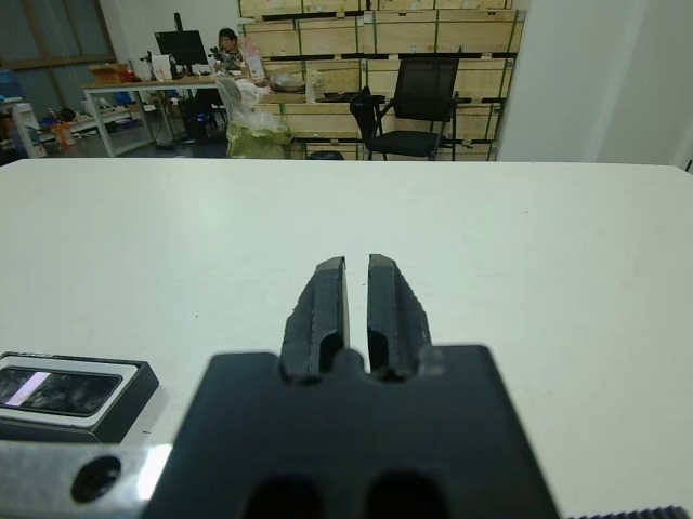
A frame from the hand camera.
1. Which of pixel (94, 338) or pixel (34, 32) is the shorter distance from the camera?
pixel (94, 338)
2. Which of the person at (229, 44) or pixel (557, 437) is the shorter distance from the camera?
pixel (557, 437)
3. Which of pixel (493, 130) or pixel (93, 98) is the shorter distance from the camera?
pixel (493, 130)
